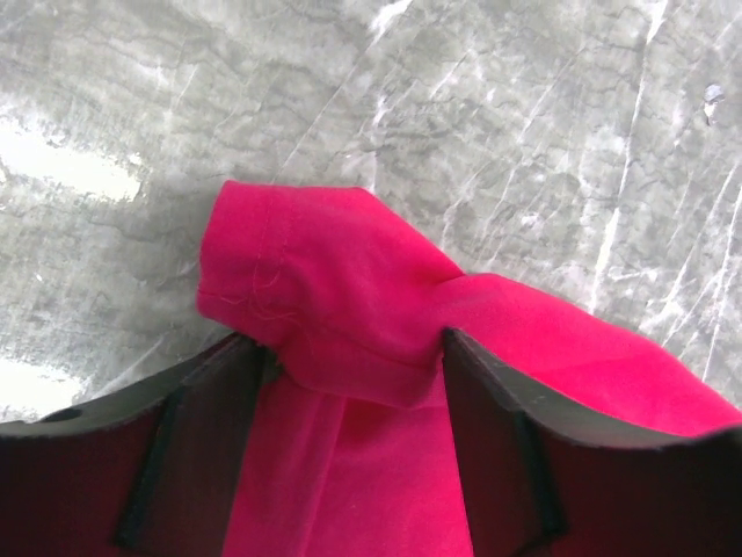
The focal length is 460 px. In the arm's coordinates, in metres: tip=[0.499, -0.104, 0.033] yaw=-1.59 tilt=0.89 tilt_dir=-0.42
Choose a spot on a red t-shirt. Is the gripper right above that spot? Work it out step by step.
Red t-shirt: pixel (348, 267)
Spot straight below the gripper: (351, 335)
Offset right in the picture: about -0.002 m
Offset up in the picture: about 0.023 m
Picture right, in the arm's axes = (cos(yaw), sin(yaw)) = (cos(-1.59), sin(-1.59)) = (-0.019, -1.000)
Picture up, in the arm's axes = (-sin(yaw), cos(yaw)) = (1.000, -0.019)
Move = offset right * picture right + offset up * picture up = -0.002 * (-0.019, -1.000) + 0.023 * (1.000, -0.019) = (0.023, 0.002) m
New position = tip + move = (0.499, -0.104) + (0.023, 0.002) = (0.522, -0.102) m
Length of the move = sqrt(0.023^2 + 0.002^2) = 0.023 m
Lined up (within 0.02 m)? 0.023 >= 0.02, so no
